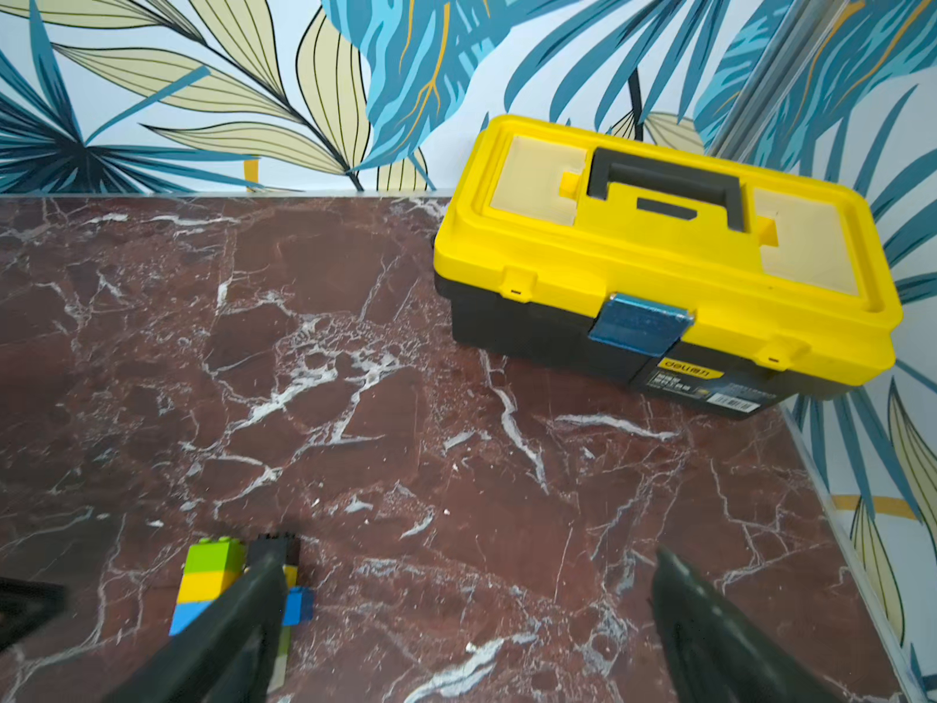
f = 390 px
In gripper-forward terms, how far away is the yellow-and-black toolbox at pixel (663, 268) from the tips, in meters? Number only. 0.228
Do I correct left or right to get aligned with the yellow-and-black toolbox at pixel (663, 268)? right
